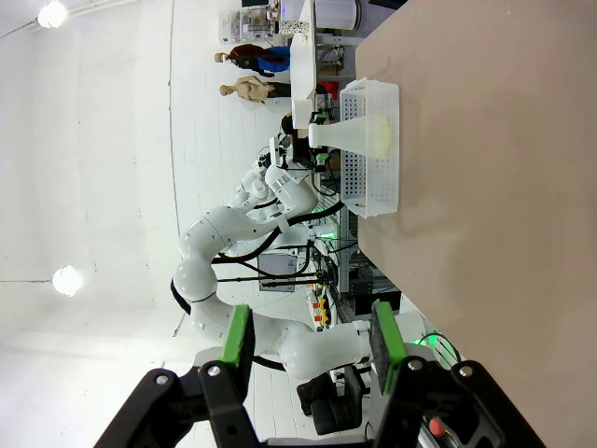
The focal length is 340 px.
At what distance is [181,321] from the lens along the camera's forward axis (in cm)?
425.9

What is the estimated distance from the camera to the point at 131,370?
321.1 cm

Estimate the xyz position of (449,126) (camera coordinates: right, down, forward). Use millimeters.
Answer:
(224, -155, 466)

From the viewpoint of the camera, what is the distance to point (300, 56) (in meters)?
1.847

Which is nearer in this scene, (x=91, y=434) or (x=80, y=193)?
(x=91, y=434)

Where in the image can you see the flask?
(359, 131)

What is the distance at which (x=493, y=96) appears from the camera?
1.155 ft

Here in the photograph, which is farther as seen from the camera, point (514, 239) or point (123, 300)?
point (123, 300)

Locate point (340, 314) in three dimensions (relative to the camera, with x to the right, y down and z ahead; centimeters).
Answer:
(23.3, 52.2, 200.4)

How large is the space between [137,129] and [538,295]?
174.81 inches

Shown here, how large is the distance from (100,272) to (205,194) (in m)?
1.898

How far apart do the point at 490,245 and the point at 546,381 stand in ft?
0.619

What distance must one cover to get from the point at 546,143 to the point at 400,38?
0.424 m

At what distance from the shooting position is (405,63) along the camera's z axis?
579 mm

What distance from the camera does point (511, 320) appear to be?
0.346 metres

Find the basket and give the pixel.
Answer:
(369, 191)

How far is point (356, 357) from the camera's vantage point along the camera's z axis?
0.823m

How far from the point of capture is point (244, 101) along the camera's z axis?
406.4 centimetres

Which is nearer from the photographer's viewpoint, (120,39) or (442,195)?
(442,195)
